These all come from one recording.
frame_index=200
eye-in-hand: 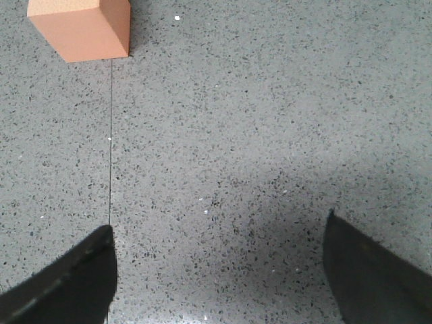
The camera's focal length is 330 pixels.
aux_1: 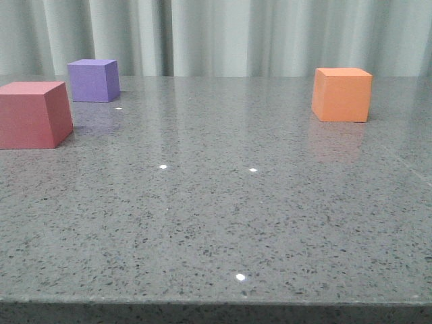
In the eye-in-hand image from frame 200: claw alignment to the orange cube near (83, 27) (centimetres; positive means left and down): (11.1, -7.2)
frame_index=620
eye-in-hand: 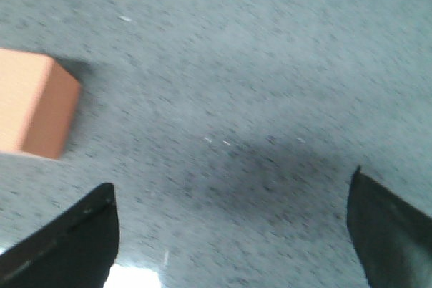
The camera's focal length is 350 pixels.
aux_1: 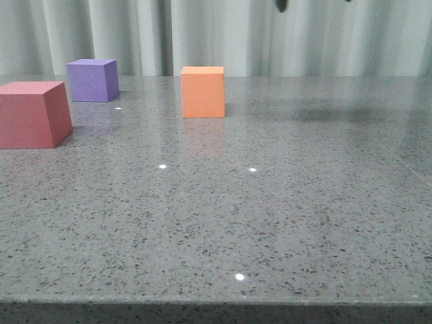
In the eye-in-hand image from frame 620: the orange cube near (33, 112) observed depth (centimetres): 20.6
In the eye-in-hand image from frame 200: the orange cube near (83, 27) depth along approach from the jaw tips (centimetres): 19.3
